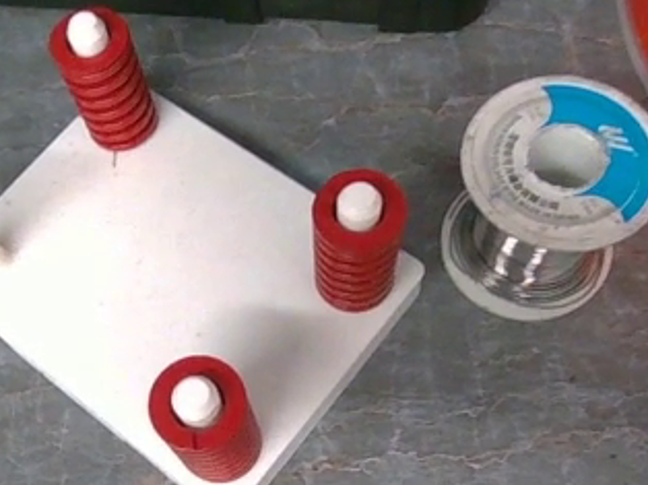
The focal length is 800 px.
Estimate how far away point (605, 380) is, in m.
0.29
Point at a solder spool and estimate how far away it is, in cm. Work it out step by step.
Pixel: (562, 159)
Endpoints: (469, 296), (617, 90)
Apparent size = √((617 - 469)² + (296 - 90)²) = 254 px
Real size ≈ 8.7 cm
Distance = focal length × real size / apparent size = 800 × 8.7 / 254 = 27.4 cm
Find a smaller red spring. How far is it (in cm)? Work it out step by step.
Pixel: (108, 85)
Endpoints: (72, 95), (138, 62)
Apparent size = √((138 - 72)² + (95 - 62)²) = 74 px
Real size ≈ 2.7 cm
Distance = focal length × real size / apparent size = 800 × 2.7 / 74 = 29.2 cm
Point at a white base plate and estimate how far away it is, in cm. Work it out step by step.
Pixel: (157, 252)
Endpoints: (78, 403), (268, 166)
Apparent size = √((268 - 78)² + (403 - 166)²) = 304 px
Real size ≈ 12.0 cm
Distance = focal length × real size / apparent size = 800 × 12.0 / 304 = 31.6 cm
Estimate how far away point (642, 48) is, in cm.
33.2
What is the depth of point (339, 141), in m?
0.34
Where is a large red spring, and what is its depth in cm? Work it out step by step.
Pixel: (355, 256)
Endpoints: (314, 240), (399, 240)
Apparent size = 399 - 314 = 85 px
Real size ≈ 2.7 cm
Distance = focal length × real size / apparent size = 800 × 2.7 / 85 = 25.4 cm
